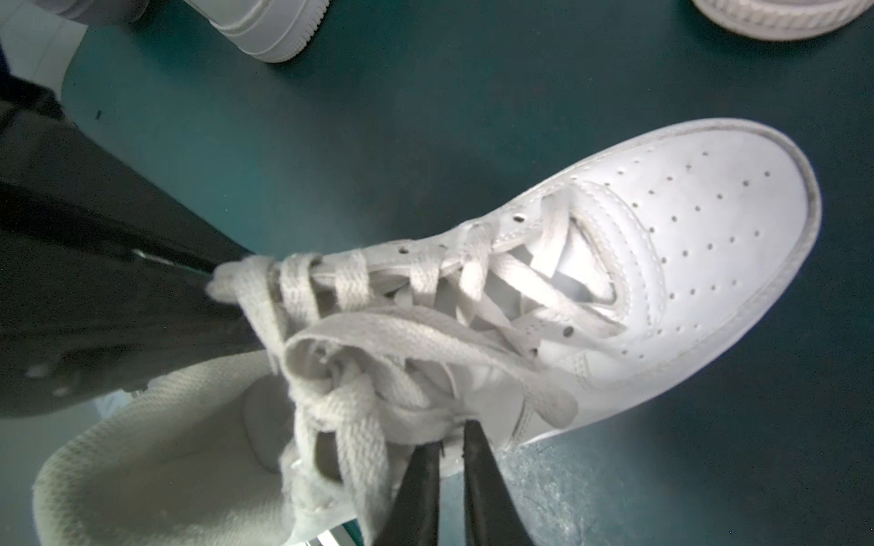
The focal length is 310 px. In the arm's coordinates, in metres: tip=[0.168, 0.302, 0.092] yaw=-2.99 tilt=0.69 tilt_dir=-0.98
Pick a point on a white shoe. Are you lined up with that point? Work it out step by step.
White shoe: at (669, 234)
Spot straight below the gripper: (439, 445)
Gap right in the image ≈ 0.075 m
Gap up in the image ≈ 0.064 m
Image right, in the arm's axes = (cos(yaw), sin(yaw)) = (cos(-2.99), sin(-2.99)) = (-0.989, -0.151)
Image up, in the arm's axes = (-sin(yaw), cos(yaw)) = (0.151, -0.989)
Move = gap right × image right + gap up × image up = 0.075 × (-0.989, -0.151) + 0.064 × (0.151, -0.989) = (-0.065, -0.075) m
Goal = tip + move = (0.168, 0.302) + (-0.065, -0.075) = (0.103, 0.227) m
Distance to move = √((-0.065)² + (-0.075)²) = 0.099 m
Lined up (within 0.02 m)? 0.099 ≥ 0.02, so no
